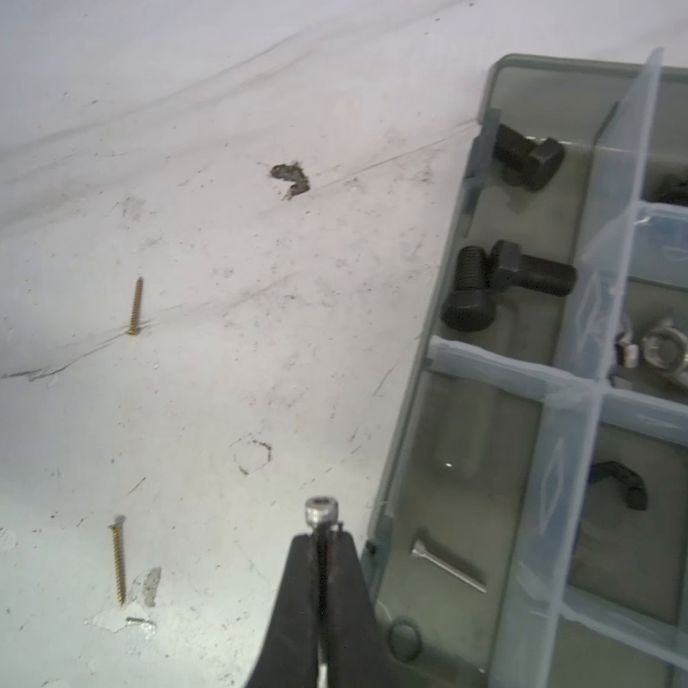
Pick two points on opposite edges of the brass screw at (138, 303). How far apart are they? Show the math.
Actual size ≈ 3.6 cm
Edges: (132, 335), (143, 279)
Size in pixels = √((143 − 132)² + (335 − 279)²) = 57 px
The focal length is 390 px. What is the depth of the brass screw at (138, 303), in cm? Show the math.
Depth = focal length × actual size ÷ size in pixels = 390 × 3.6 ÷ 57 = 24.6 cm
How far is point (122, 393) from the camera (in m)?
0.247
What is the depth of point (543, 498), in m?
0.161
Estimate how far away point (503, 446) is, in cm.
19.2
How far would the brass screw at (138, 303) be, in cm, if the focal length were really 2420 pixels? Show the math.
Depth = focal length × actual size ÷ size in pixels = 2420 × 3.6 ÷ 57 = 152.8 cm
